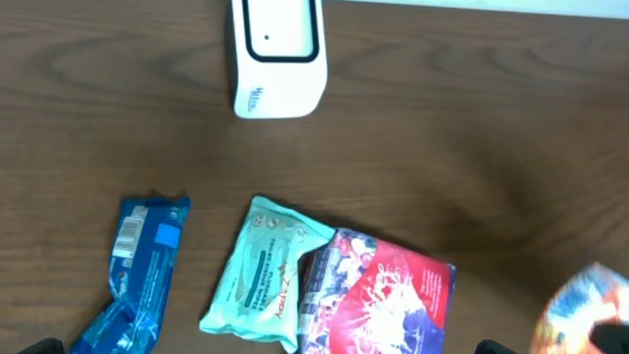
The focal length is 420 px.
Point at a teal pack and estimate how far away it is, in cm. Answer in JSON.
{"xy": [255, 313], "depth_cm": 33.3}
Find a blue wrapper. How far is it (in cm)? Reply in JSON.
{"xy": [114, 345], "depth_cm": 30.3}
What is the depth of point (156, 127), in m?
0.401
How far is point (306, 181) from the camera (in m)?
0.423
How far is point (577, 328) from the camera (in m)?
0.263
